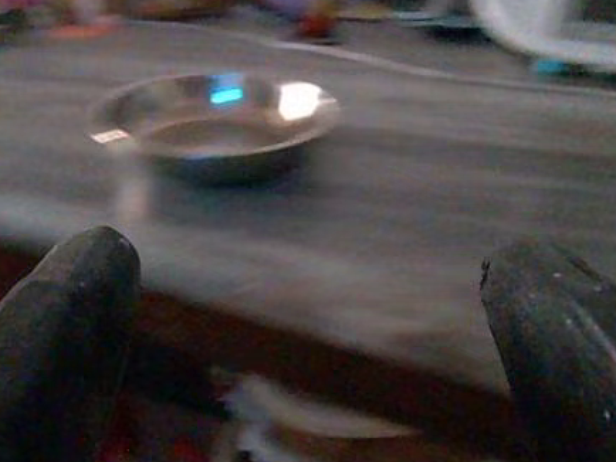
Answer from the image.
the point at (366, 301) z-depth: 0.269 m
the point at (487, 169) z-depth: 0.399 m
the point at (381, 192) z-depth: 0.357 m
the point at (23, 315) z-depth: 0.067 m
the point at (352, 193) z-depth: 0.353 m
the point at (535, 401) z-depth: 0.083 m
